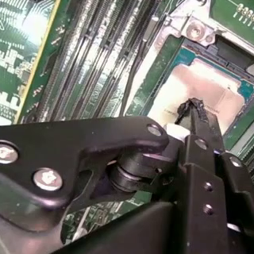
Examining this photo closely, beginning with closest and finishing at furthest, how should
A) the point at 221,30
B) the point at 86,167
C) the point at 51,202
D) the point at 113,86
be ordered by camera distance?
1. the point at 51,202
2. the point at 86,167
3. the point at 221,30
4. the point at 113,86

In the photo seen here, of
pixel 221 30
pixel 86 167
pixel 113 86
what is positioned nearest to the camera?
pixel 86 167

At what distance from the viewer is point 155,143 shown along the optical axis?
0.111m

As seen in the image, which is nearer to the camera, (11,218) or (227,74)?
(11,218)

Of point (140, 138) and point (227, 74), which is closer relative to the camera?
point (140, 138)

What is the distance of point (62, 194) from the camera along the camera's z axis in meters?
0.074

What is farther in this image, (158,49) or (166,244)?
(158,49)

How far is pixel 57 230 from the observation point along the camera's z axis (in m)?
0.077

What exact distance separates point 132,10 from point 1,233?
11.7 centimetres

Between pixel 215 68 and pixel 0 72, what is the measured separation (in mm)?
114

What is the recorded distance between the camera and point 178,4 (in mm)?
149

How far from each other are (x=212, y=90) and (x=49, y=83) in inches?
3.36

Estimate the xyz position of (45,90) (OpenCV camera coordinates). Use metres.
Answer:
(-0.042, -0.019, 0.176)

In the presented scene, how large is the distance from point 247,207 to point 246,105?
8.5 cm

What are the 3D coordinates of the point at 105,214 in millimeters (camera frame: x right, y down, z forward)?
(-14, 61, 223)

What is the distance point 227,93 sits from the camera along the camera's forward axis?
0.523 ft

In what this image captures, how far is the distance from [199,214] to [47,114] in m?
0.125

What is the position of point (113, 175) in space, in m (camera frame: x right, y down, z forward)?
(-0.004, 0.017, 0.114)

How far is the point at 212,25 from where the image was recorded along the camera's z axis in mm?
151

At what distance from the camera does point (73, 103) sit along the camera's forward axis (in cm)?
17.9

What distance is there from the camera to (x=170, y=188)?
10.6 centimetres

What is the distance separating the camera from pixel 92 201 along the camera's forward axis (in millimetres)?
106

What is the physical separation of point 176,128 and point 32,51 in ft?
0.283
